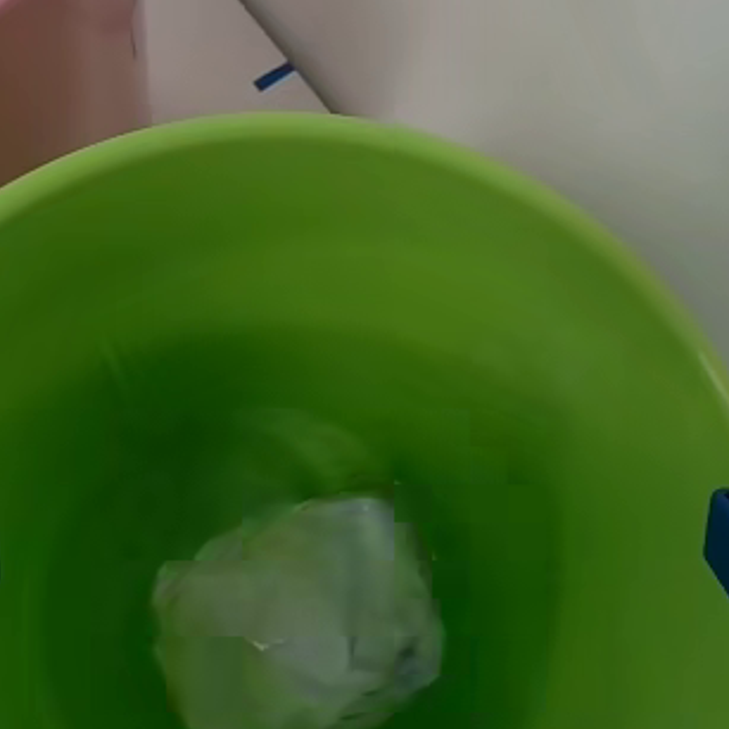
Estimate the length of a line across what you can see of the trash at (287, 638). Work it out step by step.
Real span ≈ 7.6 cm
Endpoints: (171, 696), (426, 569)
Apparent span = √((426 - 171)² + (696 - 569)²) = 285 px
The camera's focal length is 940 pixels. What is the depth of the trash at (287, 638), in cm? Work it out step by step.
Depth = focal length · real span / apparent span = 940 · 7.6 / 285 = 25.1 cm
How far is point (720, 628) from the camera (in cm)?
16.1
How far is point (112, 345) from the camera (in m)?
0.20
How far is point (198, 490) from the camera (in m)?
0.27
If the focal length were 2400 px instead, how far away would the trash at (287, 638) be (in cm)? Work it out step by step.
Depth = focal length · real span / apparent span = 2400 · 7.6 / 285 = 64.0 cm
